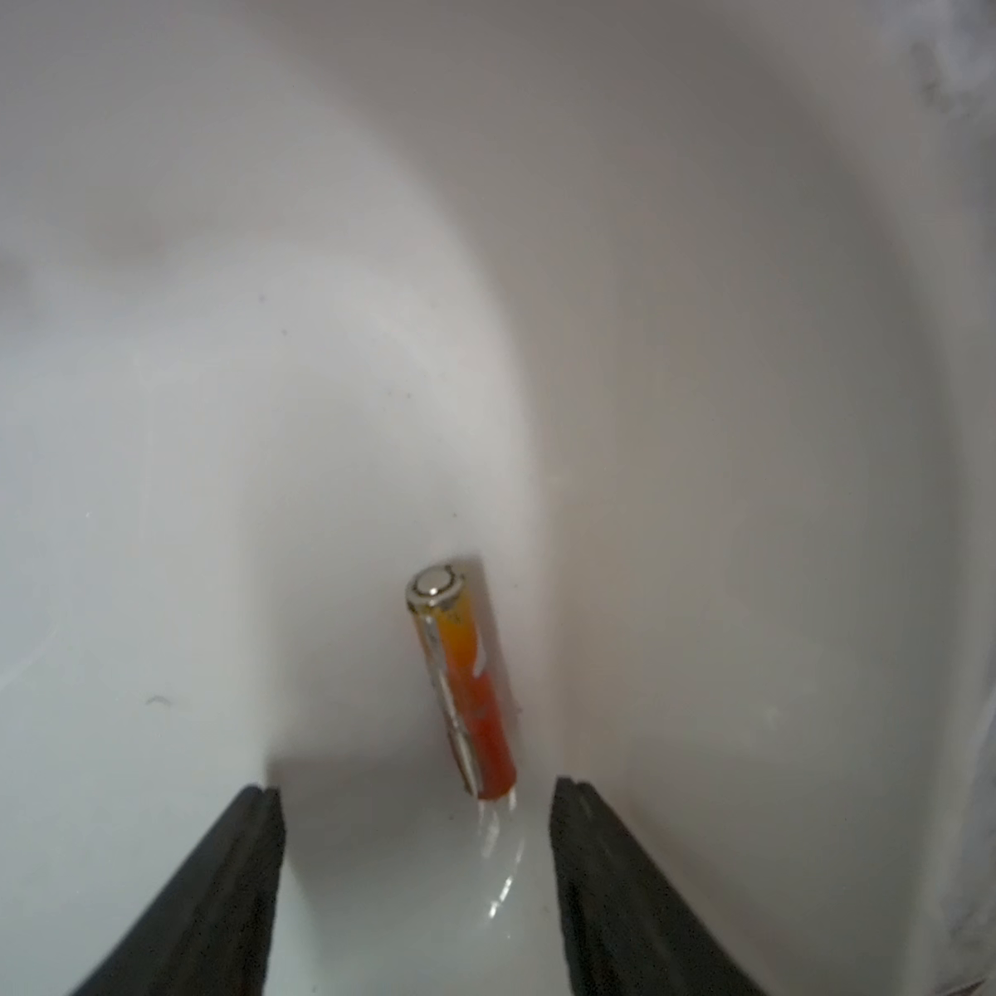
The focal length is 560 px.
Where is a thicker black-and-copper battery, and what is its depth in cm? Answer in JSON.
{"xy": [439, 593], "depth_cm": 9.6}
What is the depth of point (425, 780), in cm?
11.1
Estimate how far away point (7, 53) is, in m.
0.064
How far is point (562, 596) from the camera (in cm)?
10.8
